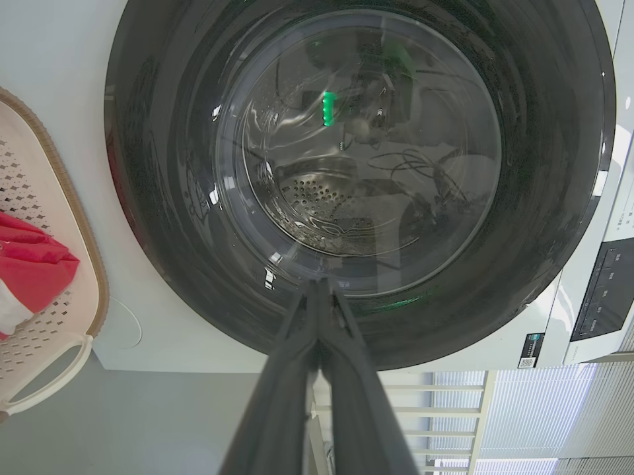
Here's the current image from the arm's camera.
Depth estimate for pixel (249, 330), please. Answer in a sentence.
Judging by eye, pixel (249, 330) is 37.8 centimeters from the camera.
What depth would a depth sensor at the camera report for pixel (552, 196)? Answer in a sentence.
The depth at pixel (552, 196) is 27.8 centimeters.
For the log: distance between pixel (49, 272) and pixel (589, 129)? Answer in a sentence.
A straight line from pixel (49, 272) to pixel (589, 129) would be 51.7 centimeters long.
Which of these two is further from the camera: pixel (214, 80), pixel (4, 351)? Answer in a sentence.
Of pixel (214, 80) and pixel (4, 351), the more remote from the camera is pixel (4, 351).
